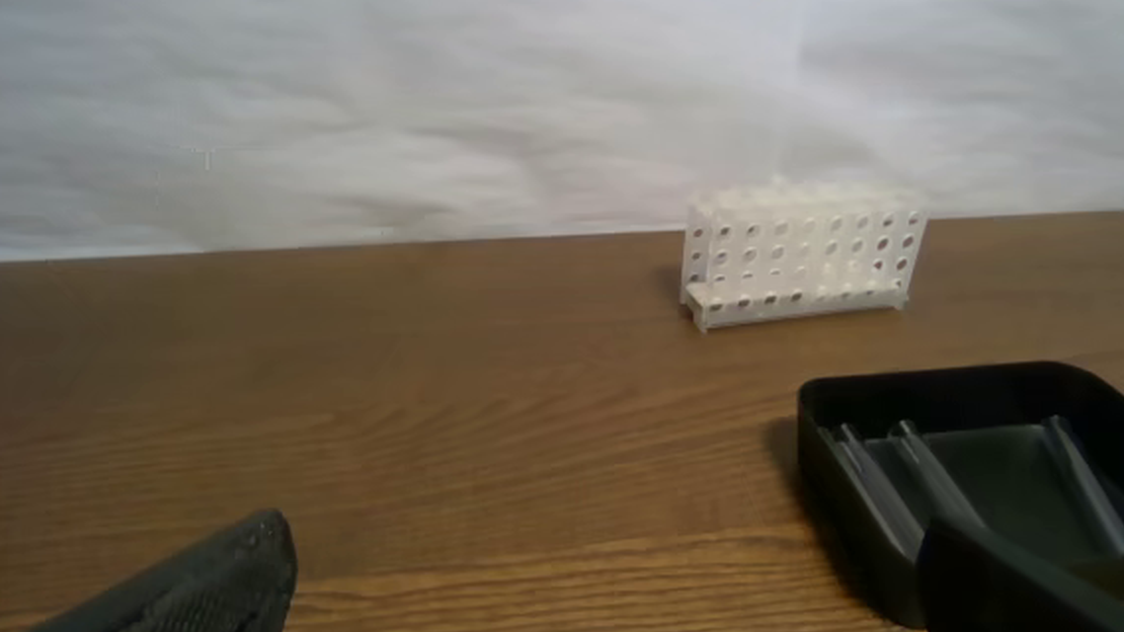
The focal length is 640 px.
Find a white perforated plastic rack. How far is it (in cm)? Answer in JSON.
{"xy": [801, 251], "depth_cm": 47.3}
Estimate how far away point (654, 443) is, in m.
0.37
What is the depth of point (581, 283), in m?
0.54
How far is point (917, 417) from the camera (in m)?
0.37
